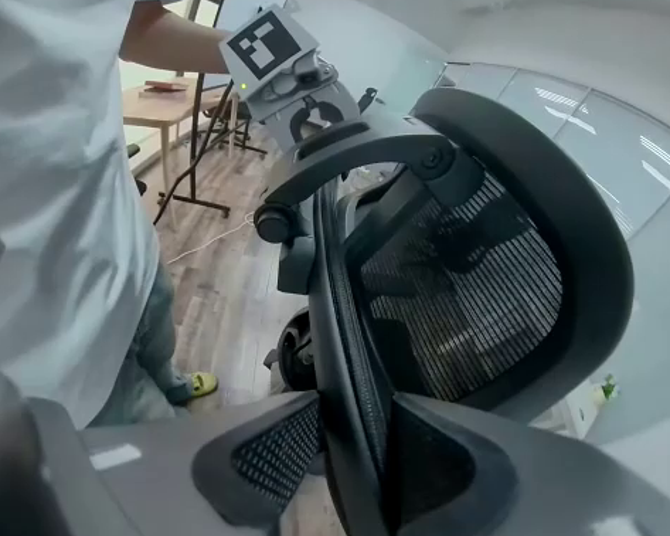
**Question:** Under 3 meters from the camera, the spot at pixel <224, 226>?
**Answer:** Yes.

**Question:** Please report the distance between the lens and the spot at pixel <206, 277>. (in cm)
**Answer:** 121.9 centimeters.

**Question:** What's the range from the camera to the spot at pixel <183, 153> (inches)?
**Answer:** 78.6 inches.

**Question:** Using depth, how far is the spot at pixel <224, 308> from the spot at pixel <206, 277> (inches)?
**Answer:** 9.7 inches.

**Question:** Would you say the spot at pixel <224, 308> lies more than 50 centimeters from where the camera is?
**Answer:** Yes.

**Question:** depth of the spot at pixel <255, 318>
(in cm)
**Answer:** 117.0 centimeters.

